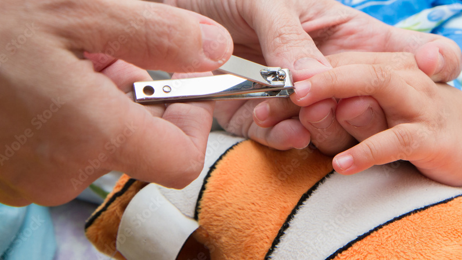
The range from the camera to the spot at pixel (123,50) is 163 mm.
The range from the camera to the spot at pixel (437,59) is 216 mm.
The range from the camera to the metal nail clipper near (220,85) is 197 mm.
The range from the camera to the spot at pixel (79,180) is 167 mm.
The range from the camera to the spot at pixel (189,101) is 199 mm.
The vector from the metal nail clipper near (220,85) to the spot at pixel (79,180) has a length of 59 mm.
